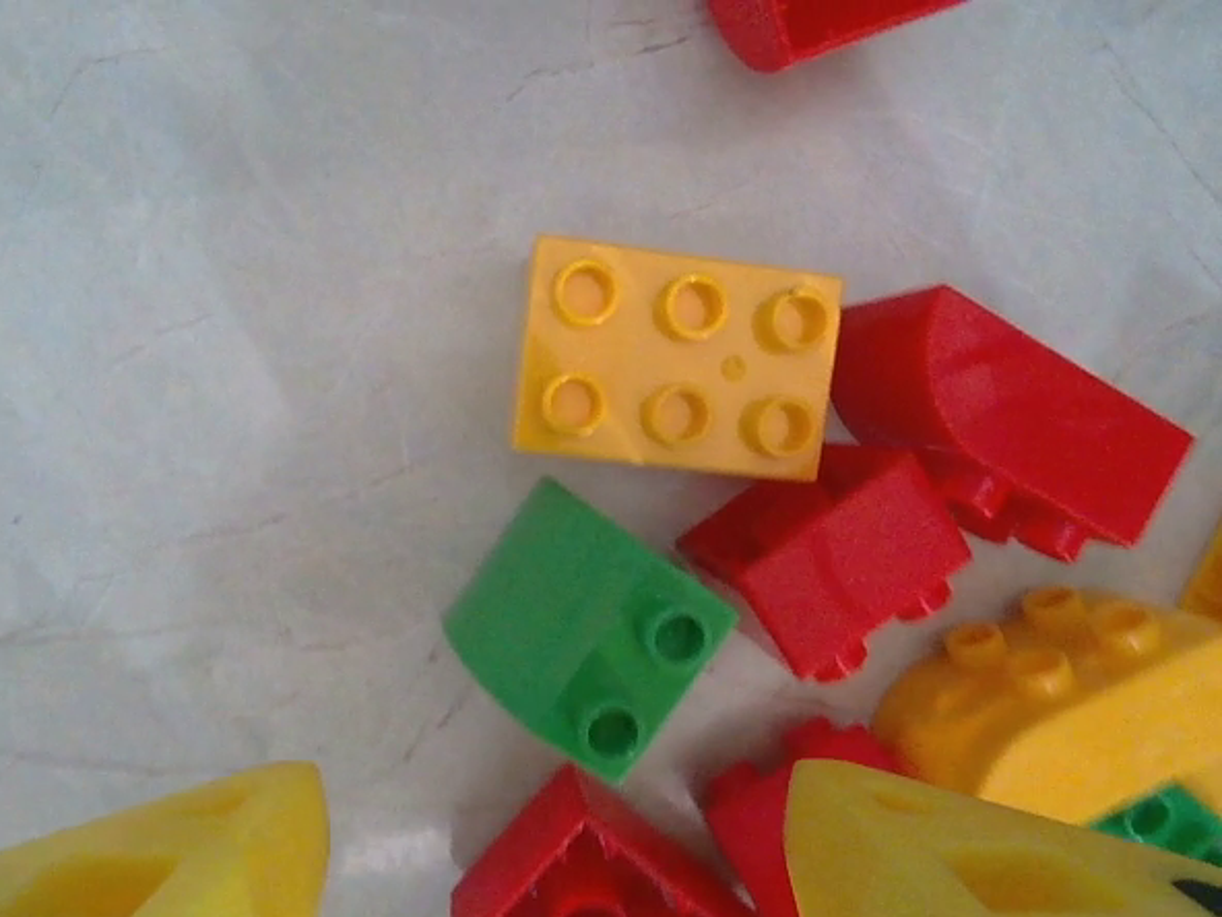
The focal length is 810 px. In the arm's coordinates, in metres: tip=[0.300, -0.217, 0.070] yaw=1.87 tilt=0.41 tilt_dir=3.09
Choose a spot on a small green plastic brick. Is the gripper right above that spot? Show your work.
Small green plastic brick: pixel (583, 630)
Going straight down, the gripper lands at: (533, 739)
Error right in the image ≈ 0.008 m
Error up in the image ≈ 0.015 m
Image right, in the arm's axes = (cos(yaw), sin(yaw)) = (cos(1.87), sin(1.87)) = (-0.295, 0.956)
Image up, in the arm's axes = (-sin(yaw), cos(yaw)) = (-0.956, -0.295)
Move = error right × image right + error up × image up = 0.008 × (-0.295, 0.956) + 0.015 × (-0.956, -0.295) = (-0.017, 0.003) m
New position = tip + move = (0.300, -0.217) + (-0.017, 0.003) = (0.283, -0.214) m
Length of the move = √((-0.017)² + 0.003²) = 0.017 m
Lined up (within 0.02 m)? 0.017 < 0.02, so yes
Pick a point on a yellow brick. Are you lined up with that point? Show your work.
Yellow brick: pixel (659, 360)
Going straight down, the gripper lands at: (533, 739)
Error right in the image ≈ 0.021 m
Error up in the image ≈ 0.053 m
Image right, in the arm's axes = (cos(yaw), sin(yaw)) = (cos(1.87), sin(1.87)) = (-0.295, 0.956)
Image up, in the arm's axes = (-sin(yaw), cos(yaw)) = (-0.956, -0.295)
Move = error right × image right + error up × image up = 0.021 × (-0.295, 0.956) + 0.053 × (-0.956, -0.295) = (-0.057, 0.004) m
New position = tip + move = (0.300, -0.217) + (-0.057, 0.004) = (0.243, -0.213) m
Length of the move = √((-0.057)² + 0.004²) = 0.057 m
Lined up (within 0.02 m)? 0.057 ≥ 0.02, so no
